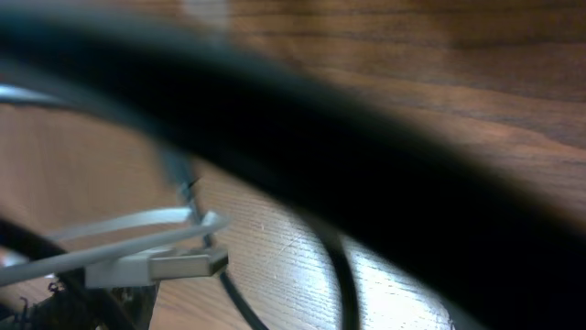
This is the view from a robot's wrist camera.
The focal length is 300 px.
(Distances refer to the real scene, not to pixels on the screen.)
the spot at (299, 95) to the spot at (352, 35) straight line = 5 centimeters
the spot at (360, 88) camera distance = 17 centimeters
nearer the camera, the spot at (92, 109) or the spot at (573, 203) = the spot at (573, 203)
less depth (the spot at (299, 95) vs the spot at (250, 300)) = the spot at (299, 95)
camera-to-spot at (565, 162) distance = 14 centimeters
the spot at (352, 35) depth estimate = 17 centimeters
